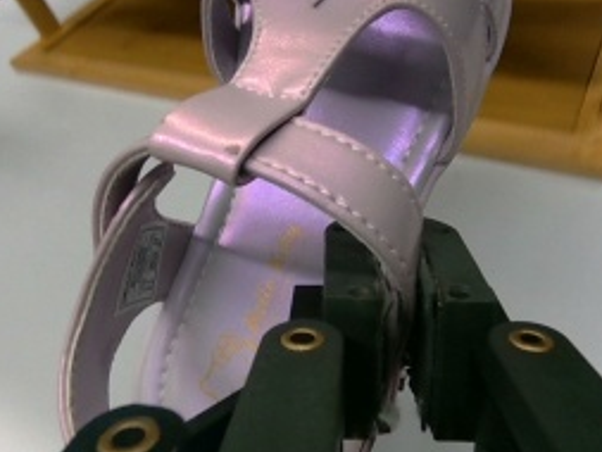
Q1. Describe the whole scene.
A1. A shiny pale pink-purple sandal with stitched straps fills much of the view, with dark gripper jaws closed around one side of it. Behind it is a pale, plain surface with a brown wooden rack or shelf near the top of the picture.

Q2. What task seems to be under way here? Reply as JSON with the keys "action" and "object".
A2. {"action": "gripping and possibly moving", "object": "sandal"}

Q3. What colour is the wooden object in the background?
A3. It is a warm orange-brown.

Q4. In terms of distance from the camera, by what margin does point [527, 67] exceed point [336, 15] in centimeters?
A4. About 19.8 cm

